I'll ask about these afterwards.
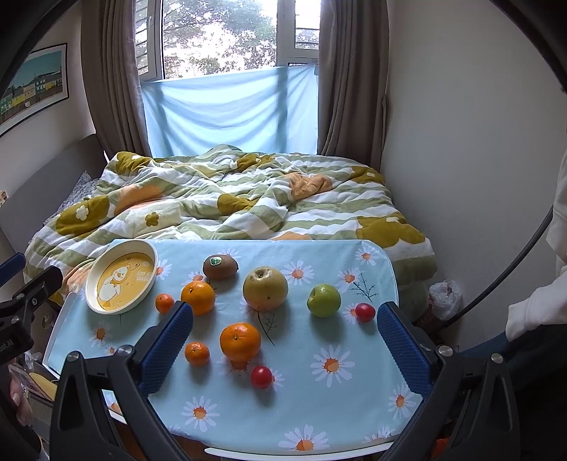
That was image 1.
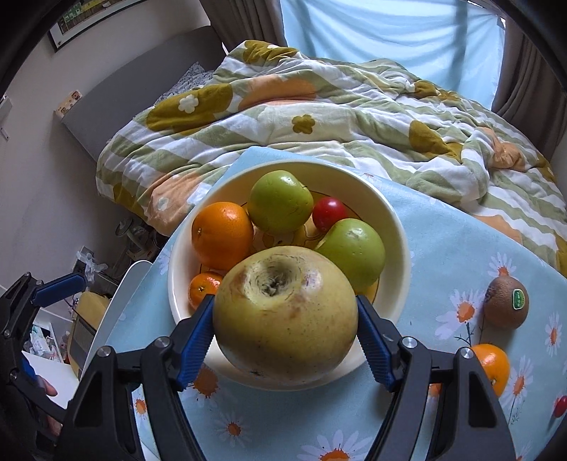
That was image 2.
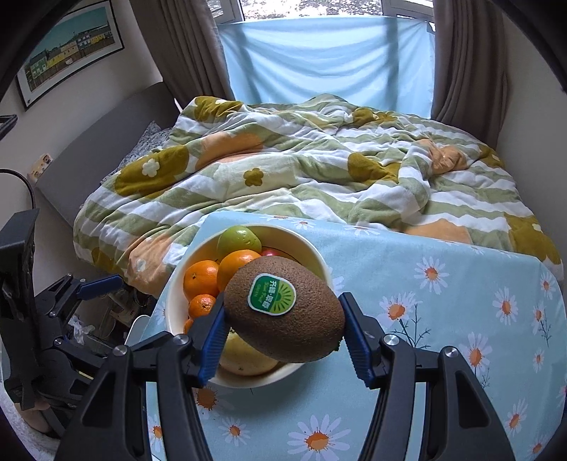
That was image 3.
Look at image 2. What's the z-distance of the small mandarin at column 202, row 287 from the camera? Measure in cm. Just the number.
15.7

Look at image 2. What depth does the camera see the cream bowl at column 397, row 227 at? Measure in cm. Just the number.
15.3

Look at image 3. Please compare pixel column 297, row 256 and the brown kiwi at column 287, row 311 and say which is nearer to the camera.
brown kiwi at column 287, row 311

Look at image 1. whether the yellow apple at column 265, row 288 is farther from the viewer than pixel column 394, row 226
no

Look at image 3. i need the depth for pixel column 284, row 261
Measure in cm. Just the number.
10.9

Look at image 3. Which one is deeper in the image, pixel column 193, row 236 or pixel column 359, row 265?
pixel column 193, row 236

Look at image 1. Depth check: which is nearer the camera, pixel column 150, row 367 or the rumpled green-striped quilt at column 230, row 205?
pixel column 150, row 367

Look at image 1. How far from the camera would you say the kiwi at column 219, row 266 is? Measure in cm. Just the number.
37.7

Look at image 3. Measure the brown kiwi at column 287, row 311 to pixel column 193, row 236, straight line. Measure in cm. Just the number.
58.4

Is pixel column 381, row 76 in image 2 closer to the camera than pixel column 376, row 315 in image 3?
no

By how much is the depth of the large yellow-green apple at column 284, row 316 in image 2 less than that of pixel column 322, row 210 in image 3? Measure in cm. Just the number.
45.9

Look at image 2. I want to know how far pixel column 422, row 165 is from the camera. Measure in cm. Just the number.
43.0

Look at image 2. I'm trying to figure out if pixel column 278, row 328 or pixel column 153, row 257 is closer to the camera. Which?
pixel column 278, row 328

